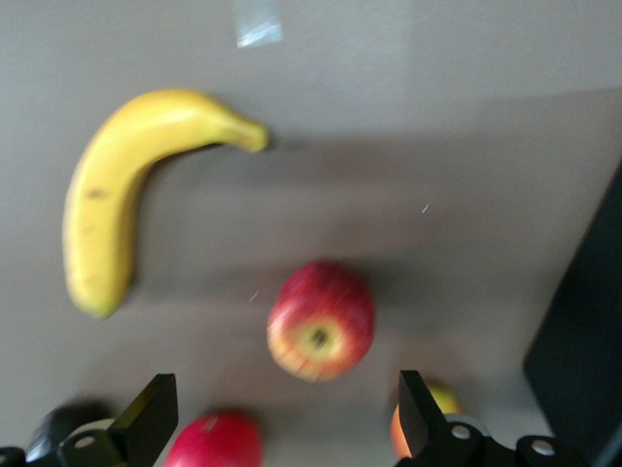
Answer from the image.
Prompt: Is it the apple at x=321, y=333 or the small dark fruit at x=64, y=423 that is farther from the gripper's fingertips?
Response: small dark fruit

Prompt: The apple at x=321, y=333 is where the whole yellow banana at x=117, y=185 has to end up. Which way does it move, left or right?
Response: right

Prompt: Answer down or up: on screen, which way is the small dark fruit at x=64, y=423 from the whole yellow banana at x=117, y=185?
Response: down

